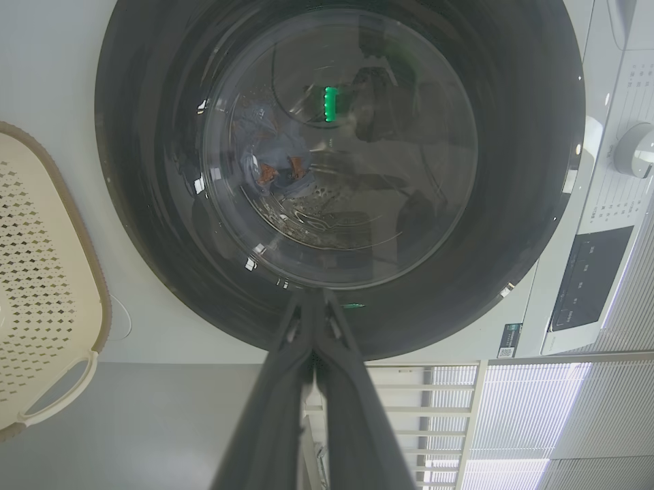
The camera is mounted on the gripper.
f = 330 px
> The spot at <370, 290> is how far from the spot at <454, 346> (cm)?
17.0 centimetres
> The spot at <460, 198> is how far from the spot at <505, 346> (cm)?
25.2 centimetres
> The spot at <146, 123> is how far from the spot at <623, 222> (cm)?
55.6 centimetres
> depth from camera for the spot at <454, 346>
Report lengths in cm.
47.5 centimetres
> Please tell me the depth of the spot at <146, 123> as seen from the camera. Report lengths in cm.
33.5 centimetres
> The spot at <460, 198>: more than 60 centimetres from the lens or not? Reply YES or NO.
NO
